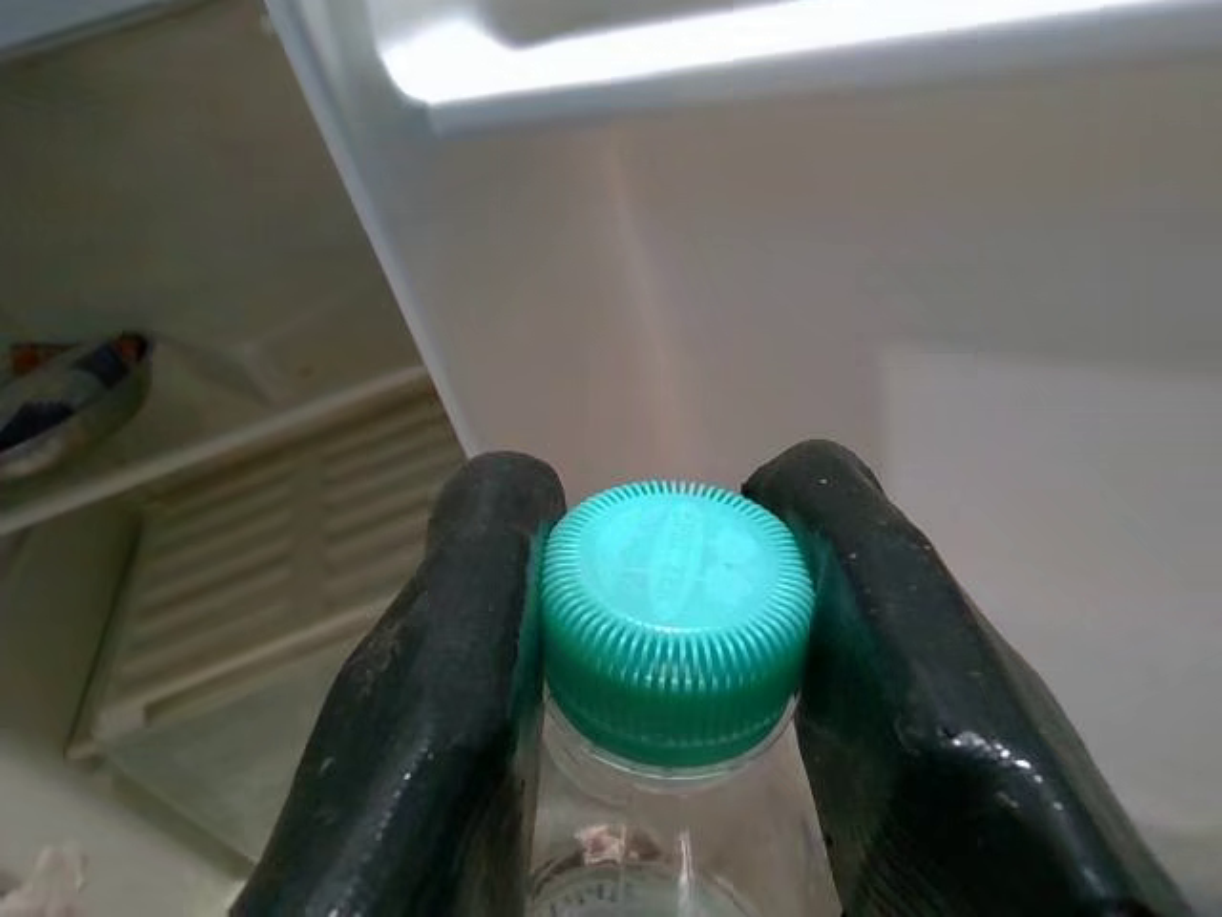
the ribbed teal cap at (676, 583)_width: 25 millimetres.
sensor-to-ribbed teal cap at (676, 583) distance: 75 millimetres.
